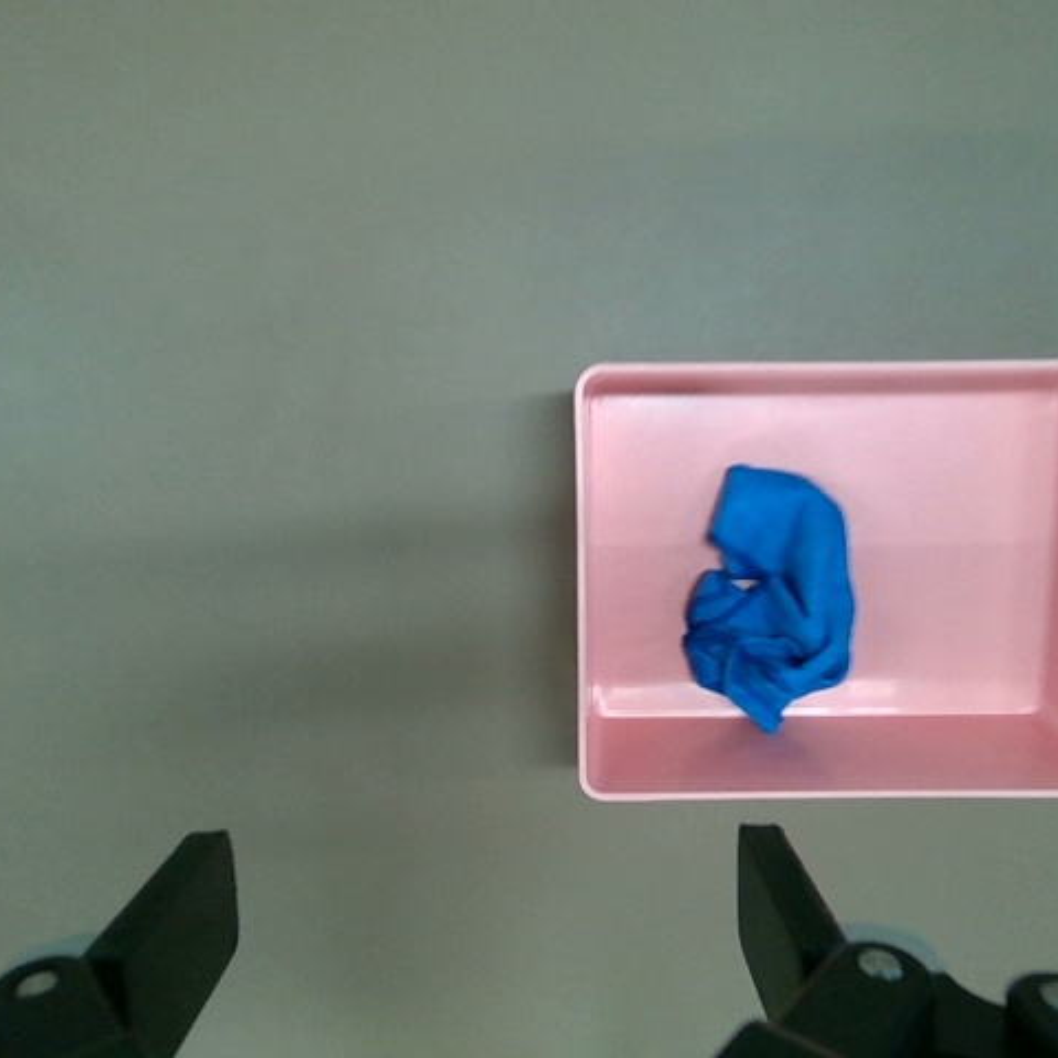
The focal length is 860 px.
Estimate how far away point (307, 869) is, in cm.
59.9
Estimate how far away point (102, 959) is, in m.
0.114
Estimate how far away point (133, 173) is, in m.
0.525
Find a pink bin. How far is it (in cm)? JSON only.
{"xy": [1010, 494], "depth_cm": 54.1}
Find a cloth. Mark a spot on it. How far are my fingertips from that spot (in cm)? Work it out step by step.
Where the fingertips would meet: pixel (486, 843), depth ≈ 16.4 cm
Cloth: pixel (770, 618), depth ≈ 54.2 cm
Forward = object depth - fingertip depth = 54.2 - 16.4 = 37.8 cm
Right of the fingertips ≈ 15.5 cm
Down from the fingertips ≈ -0.5 cm
Distance = √(forward² + right² + down²) = √(37.8² + 15.5² + (-0.5)²) = 40.9 cm
